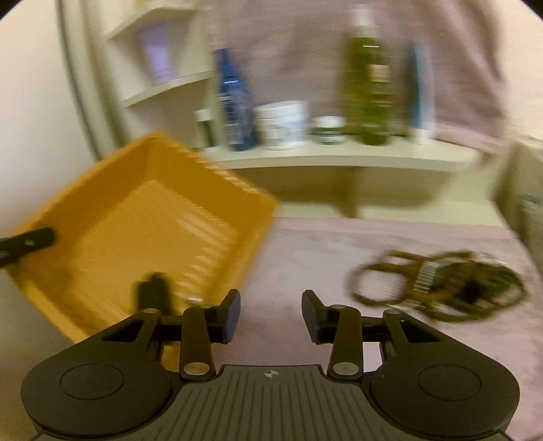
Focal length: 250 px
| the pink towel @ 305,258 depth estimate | 27.8 centimetres. |
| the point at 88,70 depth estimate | 33.2 centimetres. |
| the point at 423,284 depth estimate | 19.1 centimetres. |
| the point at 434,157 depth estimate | 22.6 centimetres. |
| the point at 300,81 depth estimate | 28.8 centimetres. |
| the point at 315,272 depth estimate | 25.8 centimetres. |
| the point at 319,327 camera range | 8.7 centimetres. |
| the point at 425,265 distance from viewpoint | 20.7 centimetres. |
